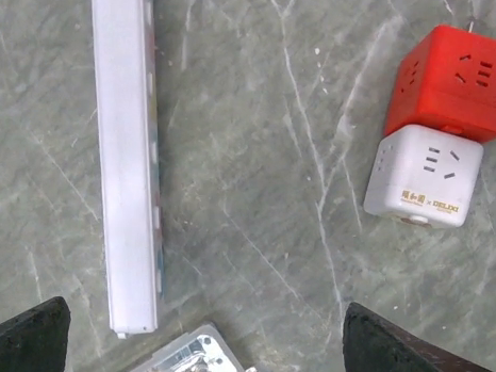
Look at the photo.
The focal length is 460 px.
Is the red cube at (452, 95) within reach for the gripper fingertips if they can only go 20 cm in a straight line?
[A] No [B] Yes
[A] No
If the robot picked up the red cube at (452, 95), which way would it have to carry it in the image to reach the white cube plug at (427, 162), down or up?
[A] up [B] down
[B] down
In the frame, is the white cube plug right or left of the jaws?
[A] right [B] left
[A] right
